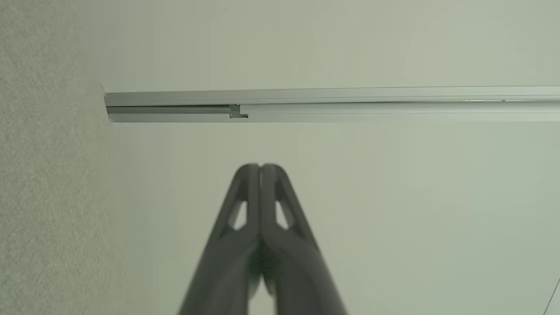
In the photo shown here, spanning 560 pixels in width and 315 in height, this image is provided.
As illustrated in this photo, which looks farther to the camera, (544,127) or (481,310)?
(481,310)

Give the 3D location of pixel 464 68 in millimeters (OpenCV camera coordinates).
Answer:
(338, -164, 747)

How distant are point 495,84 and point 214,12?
0.532 m

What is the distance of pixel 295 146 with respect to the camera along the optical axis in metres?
0.828

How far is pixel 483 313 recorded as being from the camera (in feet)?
3.584

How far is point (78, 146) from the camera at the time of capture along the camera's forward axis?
0.341 m

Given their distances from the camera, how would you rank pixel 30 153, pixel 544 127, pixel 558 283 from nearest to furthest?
pixel 30 153 → pixel 544 127 → pixel 558 283

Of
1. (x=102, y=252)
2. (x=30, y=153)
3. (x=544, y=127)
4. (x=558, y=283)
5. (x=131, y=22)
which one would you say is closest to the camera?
(x=30, y=153)

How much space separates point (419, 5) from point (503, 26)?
15.8cm

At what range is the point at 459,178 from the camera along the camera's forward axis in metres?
0.878

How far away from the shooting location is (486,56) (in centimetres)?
73.5

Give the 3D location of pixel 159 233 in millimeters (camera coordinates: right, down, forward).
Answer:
(-274, 174, 933)

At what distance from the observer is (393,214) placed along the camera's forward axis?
92.1cm

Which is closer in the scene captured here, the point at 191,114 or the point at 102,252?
the point at 102,252

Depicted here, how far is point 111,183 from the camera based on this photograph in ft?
1.353

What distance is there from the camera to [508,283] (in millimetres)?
1040

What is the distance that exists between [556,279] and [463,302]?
9.22 inches

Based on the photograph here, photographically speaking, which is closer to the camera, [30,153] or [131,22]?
[30,153]

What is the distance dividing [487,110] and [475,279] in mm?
468

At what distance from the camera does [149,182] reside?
865 millimetres

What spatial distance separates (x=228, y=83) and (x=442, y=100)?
40.9 cm

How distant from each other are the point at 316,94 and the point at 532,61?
397mm

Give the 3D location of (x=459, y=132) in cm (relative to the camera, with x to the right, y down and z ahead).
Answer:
(36.0, -5.2, 82.1)
